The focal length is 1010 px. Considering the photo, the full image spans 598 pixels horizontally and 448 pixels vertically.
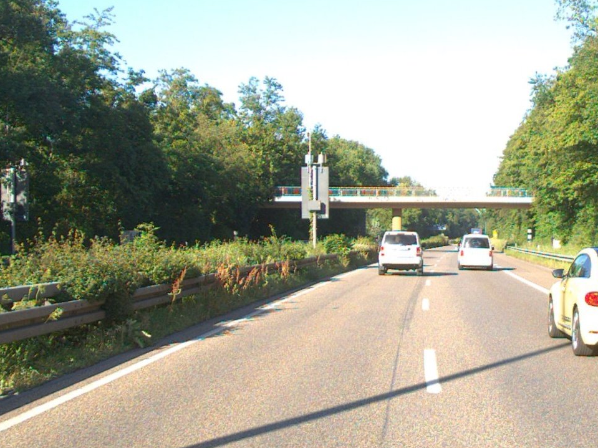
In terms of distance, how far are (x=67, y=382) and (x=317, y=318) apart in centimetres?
855

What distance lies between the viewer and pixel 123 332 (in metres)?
13.7

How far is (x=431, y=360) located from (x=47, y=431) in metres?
5.84

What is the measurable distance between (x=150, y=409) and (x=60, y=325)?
3498mm

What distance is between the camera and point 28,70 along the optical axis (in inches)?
1949

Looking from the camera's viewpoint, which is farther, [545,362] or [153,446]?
[545,362]

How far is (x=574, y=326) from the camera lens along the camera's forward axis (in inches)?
584

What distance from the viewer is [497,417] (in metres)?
8.70

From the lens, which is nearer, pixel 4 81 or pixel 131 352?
pixel 131 352

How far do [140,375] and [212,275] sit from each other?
343 inches

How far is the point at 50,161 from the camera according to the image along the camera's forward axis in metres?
54.3

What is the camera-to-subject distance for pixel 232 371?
37.7ft

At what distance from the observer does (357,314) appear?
64.6 ft

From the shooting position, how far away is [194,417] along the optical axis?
862 centimetres

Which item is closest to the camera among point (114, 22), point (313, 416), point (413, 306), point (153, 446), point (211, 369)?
point (153, 446)

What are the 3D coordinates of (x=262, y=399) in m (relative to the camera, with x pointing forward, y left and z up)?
(9.42, 0.34, -1.56)

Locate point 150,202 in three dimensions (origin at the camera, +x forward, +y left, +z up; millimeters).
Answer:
(66332, 9519, 1339)

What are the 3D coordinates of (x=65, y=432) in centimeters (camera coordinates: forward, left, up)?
(798, 180, -154)

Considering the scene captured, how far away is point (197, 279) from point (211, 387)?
9255 millimetres

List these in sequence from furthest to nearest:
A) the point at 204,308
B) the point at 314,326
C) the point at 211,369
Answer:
1. the point at 204,308
2. the point at 314,326
3. the point at 211,369

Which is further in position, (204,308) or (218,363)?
(204,308)

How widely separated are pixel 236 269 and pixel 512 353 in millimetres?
10436

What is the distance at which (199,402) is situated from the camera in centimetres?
931
